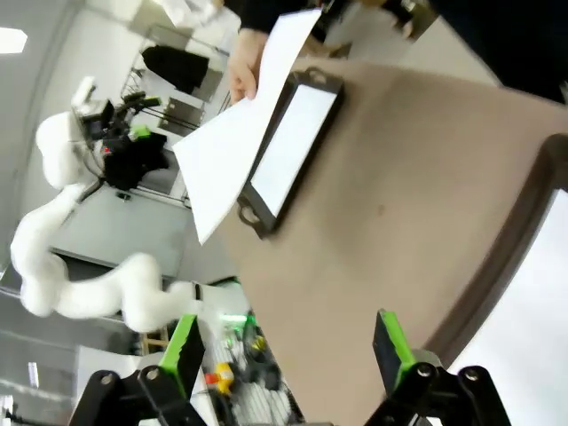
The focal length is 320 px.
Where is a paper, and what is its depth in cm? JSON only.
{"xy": [296, 132], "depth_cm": 74.2}
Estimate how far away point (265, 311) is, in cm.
67.7
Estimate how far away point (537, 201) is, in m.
0.26
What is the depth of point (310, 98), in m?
0.73
